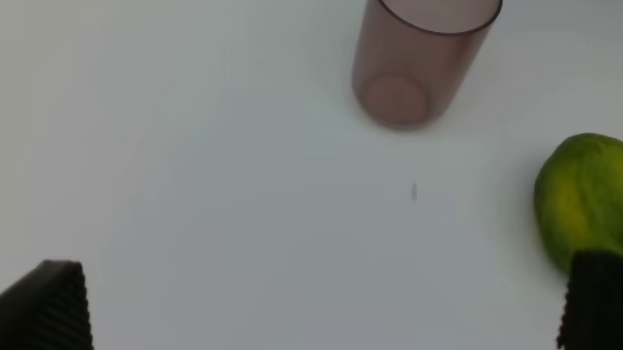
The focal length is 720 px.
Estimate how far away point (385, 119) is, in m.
0.428
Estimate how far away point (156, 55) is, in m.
0.449
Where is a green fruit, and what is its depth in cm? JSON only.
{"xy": [597, 188], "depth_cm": 36.3}
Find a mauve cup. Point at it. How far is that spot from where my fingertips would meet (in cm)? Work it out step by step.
Where the fingertips would meet: pixel (329, 277), depth ≈ 12.4 cm
Mauve cup: pixel (434, 4), depth ≈ 40.6 cm
Forward = object depth - fingertip depth = 40.6 - 12.4 = 28.2 cm
Right of the fingertips ≈ 6.7 cm
Down from the fingertips ≈ -8.5 cm
Distance = sqrt(forward^2 + right^2 + down^2) = sqrt(28.2^2 + 6.7^2 + (-8.5)^2) = 30.2 cm
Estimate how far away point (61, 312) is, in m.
0.108
